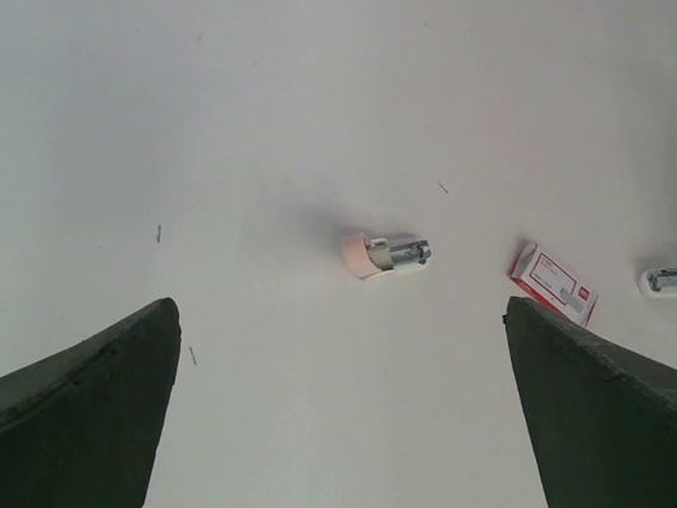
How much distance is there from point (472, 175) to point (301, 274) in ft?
0.617

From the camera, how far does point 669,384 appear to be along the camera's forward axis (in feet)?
0.278

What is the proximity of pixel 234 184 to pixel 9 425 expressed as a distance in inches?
13.64

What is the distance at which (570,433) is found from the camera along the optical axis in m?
0.106

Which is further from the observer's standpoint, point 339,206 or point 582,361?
point 339,206

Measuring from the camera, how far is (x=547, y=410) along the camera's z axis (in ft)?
0.389

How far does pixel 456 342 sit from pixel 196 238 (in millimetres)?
212

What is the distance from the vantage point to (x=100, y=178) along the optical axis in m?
0.381

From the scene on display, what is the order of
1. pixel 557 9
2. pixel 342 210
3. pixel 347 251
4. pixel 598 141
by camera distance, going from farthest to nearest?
pixel 557 9, pixel 598 141, pixel 342 210, pixel 347 251

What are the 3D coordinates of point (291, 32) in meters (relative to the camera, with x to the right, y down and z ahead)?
(-0.040, -0.190, 0.471)

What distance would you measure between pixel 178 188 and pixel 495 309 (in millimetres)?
268

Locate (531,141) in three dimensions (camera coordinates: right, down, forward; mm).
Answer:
(186, -109, 525)

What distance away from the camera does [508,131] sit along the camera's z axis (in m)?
0.519

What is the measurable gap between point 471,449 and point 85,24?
42.8 centimetres

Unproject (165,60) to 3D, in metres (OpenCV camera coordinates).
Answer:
(-0.132, -0.148, 0.423)

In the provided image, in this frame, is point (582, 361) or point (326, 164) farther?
point (326, 164)

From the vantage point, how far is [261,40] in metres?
0.459

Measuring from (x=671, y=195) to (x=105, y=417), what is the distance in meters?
0.617

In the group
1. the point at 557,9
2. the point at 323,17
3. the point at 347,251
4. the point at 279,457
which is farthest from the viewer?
the point at 557,9

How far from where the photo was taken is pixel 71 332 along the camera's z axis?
0.346 meters

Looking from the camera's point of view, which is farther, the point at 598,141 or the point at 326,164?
the point at 598,141

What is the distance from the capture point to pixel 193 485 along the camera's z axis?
0.343 meters

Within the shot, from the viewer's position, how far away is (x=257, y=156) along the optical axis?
425 mm
